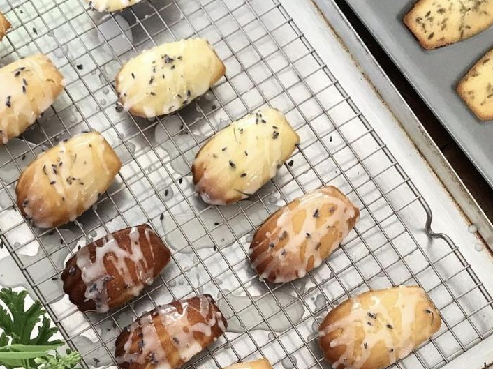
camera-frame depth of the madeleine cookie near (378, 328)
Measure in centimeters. 77.5cm
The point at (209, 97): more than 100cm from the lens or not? no
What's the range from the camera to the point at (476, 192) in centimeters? 83.2cm
